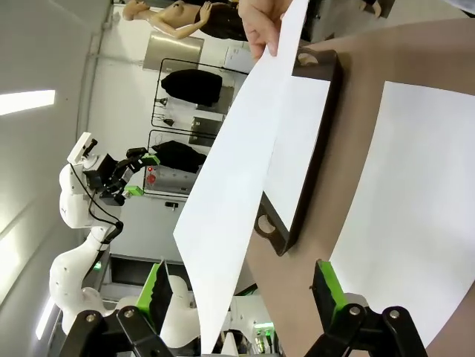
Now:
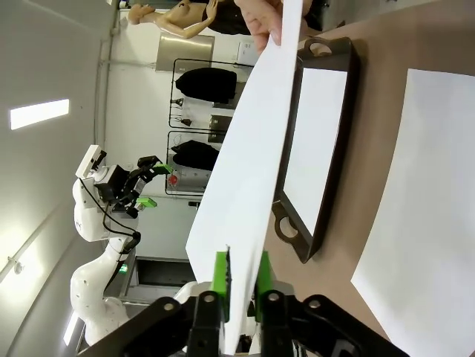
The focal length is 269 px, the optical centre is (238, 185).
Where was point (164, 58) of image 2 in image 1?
[152, 56]
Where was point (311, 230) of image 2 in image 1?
[288, 226]
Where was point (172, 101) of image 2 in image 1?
[156, 100]
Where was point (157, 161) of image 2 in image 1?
[146, 152]
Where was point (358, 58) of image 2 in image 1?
[342, 69]
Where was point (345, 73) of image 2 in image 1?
[328, 82]
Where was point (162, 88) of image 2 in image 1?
[148, 86]
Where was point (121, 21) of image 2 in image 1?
[113, 16]
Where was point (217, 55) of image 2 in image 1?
[205, 58]
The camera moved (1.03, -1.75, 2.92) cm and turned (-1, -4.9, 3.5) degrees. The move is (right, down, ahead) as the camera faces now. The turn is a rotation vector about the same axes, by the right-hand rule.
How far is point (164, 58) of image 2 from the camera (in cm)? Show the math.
Same point in image 1: (152, 56)
Lens distortion: too large to triangulate
Estimated depth ≈ 363.2 cm
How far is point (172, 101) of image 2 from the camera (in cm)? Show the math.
Same point in image 1: (156, 100)
Lens distortion: too large to triangulate
Estimated depth ≈ 387.0 cm
